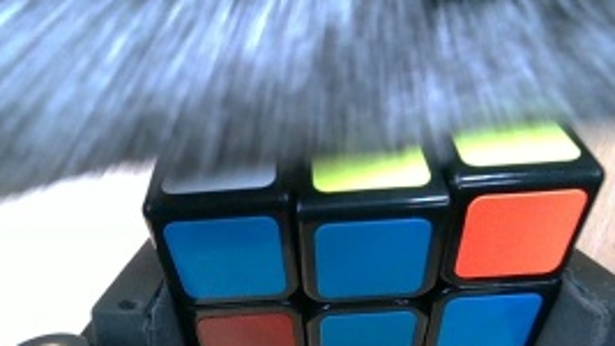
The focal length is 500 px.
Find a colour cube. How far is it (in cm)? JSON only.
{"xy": [362, 266], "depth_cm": 7.3}
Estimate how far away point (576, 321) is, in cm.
7.4
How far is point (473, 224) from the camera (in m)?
0.069
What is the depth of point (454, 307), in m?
0.079
